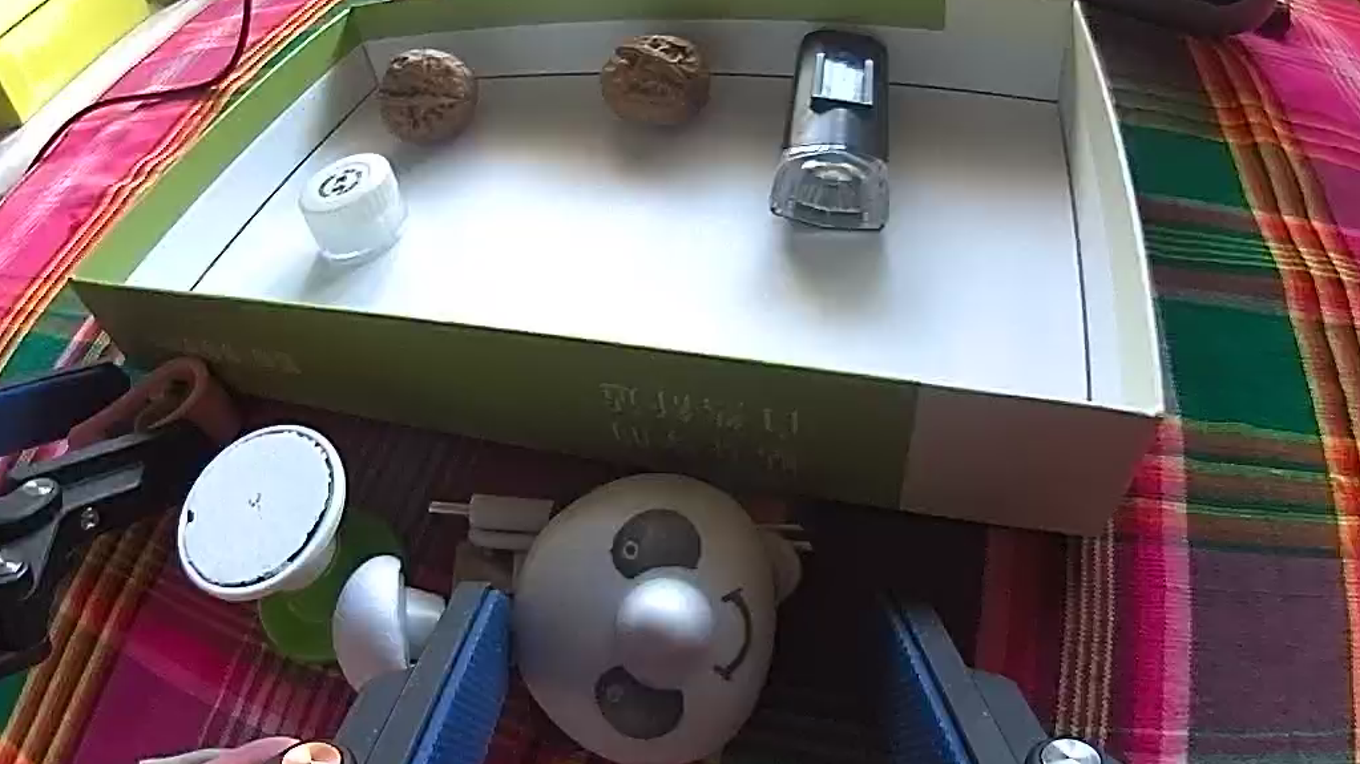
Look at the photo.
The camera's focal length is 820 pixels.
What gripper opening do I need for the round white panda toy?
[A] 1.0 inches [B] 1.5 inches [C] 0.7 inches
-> B
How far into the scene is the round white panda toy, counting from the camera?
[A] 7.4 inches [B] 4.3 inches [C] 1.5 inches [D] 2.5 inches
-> B
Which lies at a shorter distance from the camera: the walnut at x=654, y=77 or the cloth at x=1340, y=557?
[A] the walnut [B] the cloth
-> B
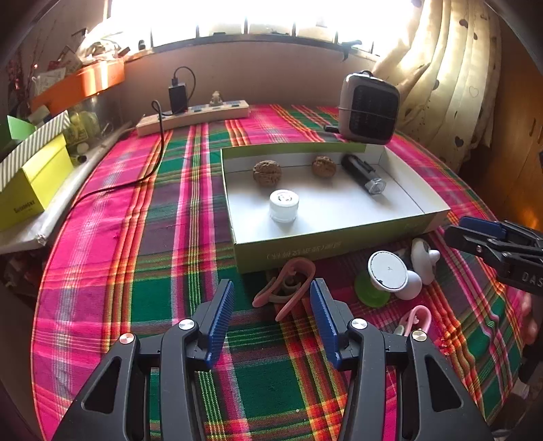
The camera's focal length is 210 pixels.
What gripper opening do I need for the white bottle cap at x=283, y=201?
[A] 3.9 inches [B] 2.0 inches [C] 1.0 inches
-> C
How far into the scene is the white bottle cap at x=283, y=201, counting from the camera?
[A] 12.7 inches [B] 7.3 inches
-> B
